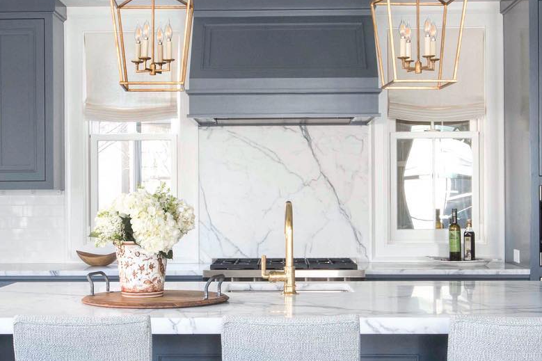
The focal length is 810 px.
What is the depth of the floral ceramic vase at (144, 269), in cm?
287.7
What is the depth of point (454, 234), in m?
5.14
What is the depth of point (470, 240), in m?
5.09
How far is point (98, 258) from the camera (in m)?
5.00
